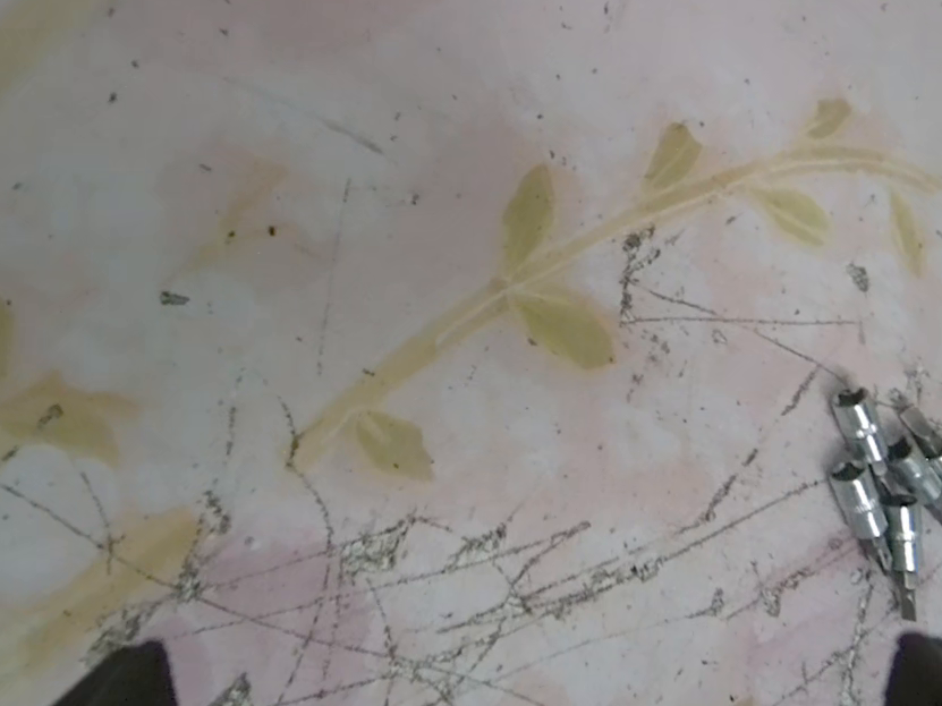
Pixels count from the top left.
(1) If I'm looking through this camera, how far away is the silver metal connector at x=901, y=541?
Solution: 21.8 centimeters, roughly.
